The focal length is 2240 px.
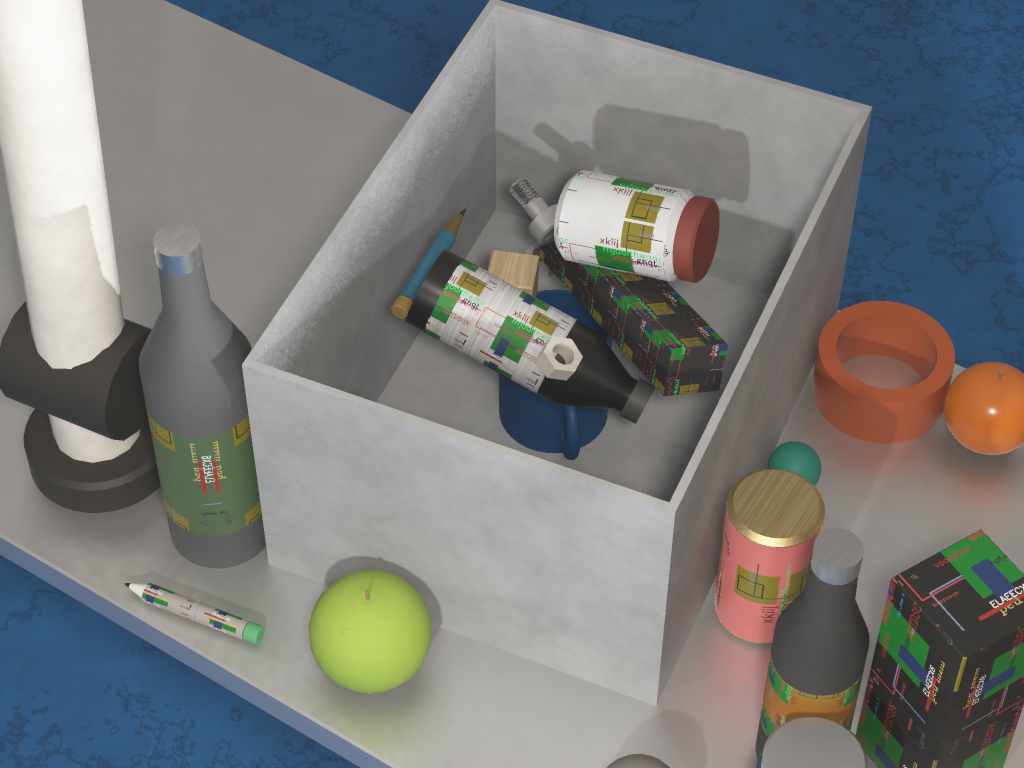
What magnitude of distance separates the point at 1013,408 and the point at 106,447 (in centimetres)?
66.2

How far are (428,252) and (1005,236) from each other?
1367 millimetres

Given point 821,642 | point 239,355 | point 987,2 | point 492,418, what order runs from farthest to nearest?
point 987,2, point 492,418, point 239,355, point 821,642

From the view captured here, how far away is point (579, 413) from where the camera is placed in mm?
1651

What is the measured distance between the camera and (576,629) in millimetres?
1512

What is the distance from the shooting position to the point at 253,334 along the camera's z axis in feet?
5.777

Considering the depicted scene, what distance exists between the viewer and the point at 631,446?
1685 mm

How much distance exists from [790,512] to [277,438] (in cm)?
34.6

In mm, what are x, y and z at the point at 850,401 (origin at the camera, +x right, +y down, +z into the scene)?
(253, 13, 1669)

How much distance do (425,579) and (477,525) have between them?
0.093 metres

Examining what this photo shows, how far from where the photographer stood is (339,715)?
1534 millimetres

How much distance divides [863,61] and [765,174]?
1372mm

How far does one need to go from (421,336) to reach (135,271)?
0.799 ft

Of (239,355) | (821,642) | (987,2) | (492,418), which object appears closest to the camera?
(821,642)

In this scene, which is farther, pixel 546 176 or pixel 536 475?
pixel 546 176

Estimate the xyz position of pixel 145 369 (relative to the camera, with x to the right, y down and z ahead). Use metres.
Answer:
(-0.243, -0.010, 1.481)

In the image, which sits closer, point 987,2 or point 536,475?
point 536,475

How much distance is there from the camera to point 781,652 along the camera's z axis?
1404mm

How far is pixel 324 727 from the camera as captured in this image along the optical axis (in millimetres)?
1530

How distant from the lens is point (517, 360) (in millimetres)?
1559

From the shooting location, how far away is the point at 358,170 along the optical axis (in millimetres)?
1881

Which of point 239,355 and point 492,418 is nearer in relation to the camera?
point 239,355

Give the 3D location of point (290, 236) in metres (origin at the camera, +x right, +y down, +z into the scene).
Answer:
(-0.181, -0.121, 1.831)
